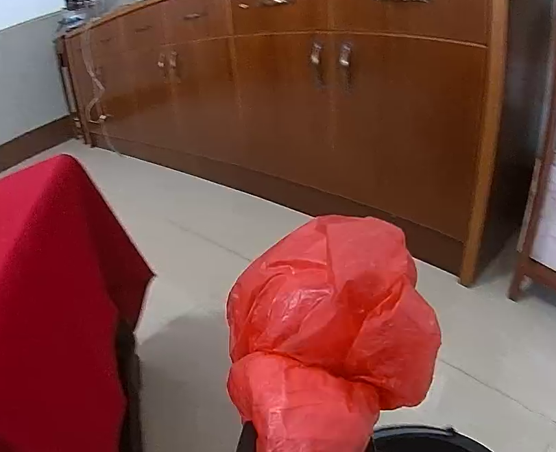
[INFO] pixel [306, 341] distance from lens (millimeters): 107
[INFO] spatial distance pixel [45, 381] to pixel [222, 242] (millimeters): 933
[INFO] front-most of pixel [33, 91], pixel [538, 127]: pixel [538, 127]
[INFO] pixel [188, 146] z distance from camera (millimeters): 1645
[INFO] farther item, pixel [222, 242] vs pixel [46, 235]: pixel [222, 242]
